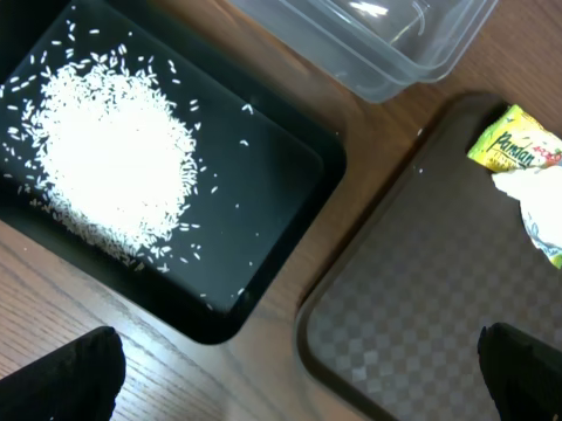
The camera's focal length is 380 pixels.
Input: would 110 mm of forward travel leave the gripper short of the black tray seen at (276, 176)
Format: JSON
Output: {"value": true}
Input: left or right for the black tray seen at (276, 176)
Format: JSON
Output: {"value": "left"}
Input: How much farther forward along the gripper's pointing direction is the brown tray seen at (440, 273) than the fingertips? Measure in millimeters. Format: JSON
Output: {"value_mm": 210}
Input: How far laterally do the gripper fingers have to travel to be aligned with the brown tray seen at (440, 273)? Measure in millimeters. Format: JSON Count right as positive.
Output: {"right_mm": 127}
